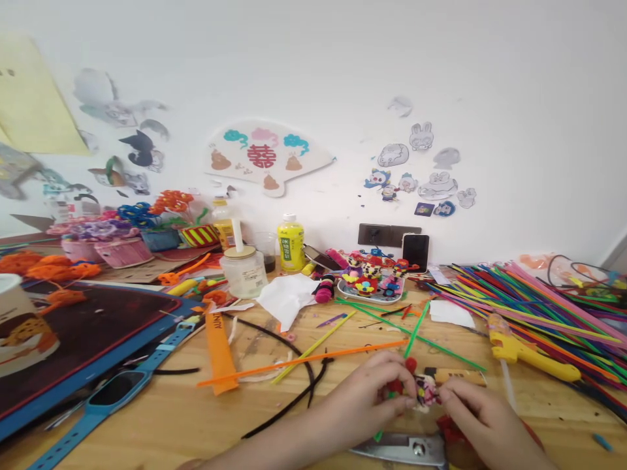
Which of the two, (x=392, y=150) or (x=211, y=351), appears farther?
(x=392, y=150)

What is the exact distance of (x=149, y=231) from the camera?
692 mm

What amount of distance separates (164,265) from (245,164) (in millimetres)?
368

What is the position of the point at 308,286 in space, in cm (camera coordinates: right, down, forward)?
(-0.7, 15.7, 49.8)

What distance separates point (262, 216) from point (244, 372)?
17.85 inches

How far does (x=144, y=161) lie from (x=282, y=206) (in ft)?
1.19

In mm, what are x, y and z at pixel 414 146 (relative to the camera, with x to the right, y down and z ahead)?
(224, -265, 425)

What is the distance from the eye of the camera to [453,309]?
373mm

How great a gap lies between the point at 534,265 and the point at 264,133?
0.82 m

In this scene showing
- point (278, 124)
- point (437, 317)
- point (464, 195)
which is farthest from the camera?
point (278, 124)

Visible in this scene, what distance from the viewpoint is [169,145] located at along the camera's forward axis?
0.60 meters

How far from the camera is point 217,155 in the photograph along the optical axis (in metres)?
0.58

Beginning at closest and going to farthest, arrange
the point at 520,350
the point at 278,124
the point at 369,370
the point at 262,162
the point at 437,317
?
the point at 369,370
the point at 520,350
the point at 437,317
the point at 278,124
the point at 262,162

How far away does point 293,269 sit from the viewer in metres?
0.59

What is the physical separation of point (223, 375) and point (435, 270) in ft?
1.66

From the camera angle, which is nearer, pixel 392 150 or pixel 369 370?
pixel 369 370

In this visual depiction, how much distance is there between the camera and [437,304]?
392mm

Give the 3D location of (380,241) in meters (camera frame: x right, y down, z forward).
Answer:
(0.188, 0.026, 0.557)

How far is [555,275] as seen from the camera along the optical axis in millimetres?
394

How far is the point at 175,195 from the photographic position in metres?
0.63

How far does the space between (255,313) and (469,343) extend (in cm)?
39.7

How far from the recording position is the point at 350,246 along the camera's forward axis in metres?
0.60

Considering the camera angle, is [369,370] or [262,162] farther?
[262,162]
